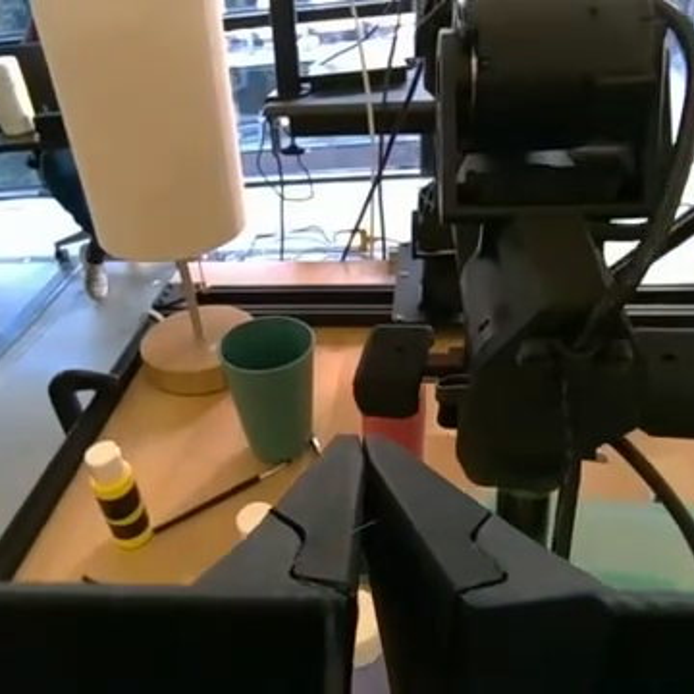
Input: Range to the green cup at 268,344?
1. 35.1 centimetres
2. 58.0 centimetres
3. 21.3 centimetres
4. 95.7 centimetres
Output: 2
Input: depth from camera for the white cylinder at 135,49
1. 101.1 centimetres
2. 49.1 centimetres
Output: 2
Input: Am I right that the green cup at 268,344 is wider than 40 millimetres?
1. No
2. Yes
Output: 2
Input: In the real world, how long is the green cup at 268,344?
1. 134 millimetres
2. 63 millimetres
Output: 1
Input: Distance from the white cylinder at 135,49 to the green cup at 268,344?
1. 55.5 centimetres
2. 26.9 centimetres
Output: 2
